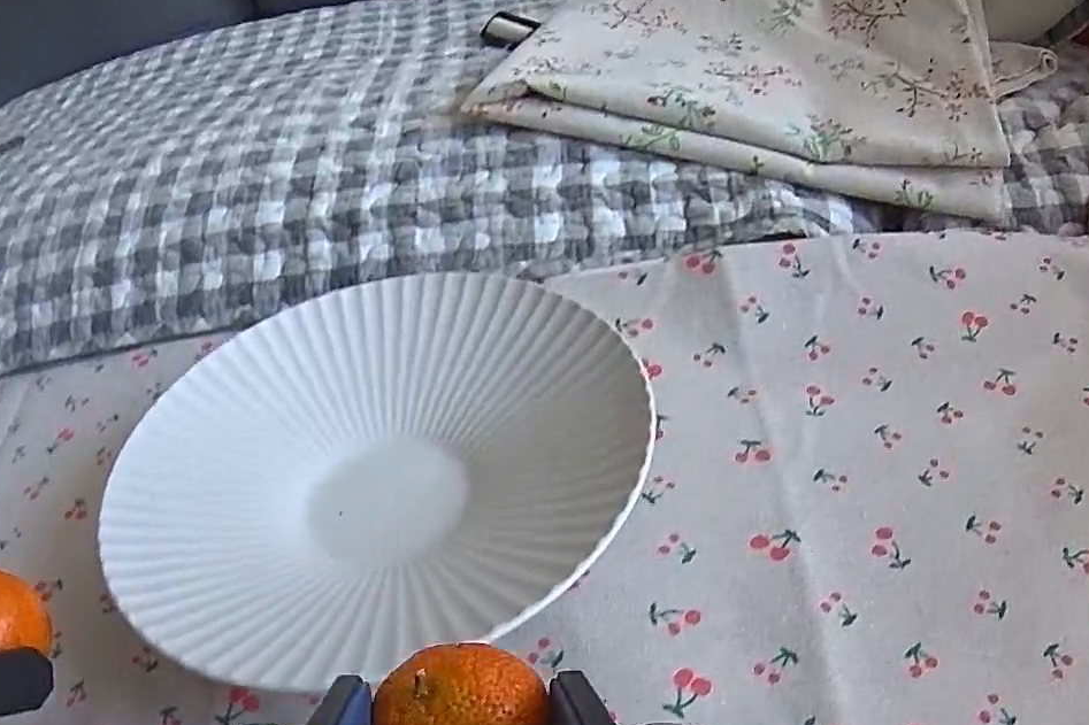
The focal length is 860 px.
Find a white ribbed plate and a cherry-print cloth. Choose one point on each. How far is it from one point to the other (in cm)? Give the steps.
White ribbed plate: at (388, 473), depth ≈ 35.3 cm
Cherry-print cloth: at (950, 509), depth ≈ 27.9 cm
Difference across the image ≈ 21.0 cm
Depth difference = 35.3 - 27.9 = 7.4 cm
Total distance = sqrt(difference across the image^2 + depth difference^2) = sqrt(21.0^2 + 7.4^2) = 22.3 cm
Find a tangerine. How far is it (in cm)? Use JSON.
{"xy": [464, 711], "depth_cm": 12.8}
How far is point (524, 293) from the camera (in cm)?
36.3
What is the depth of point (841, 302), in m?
0.357
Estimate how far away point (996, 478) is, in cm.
28.1
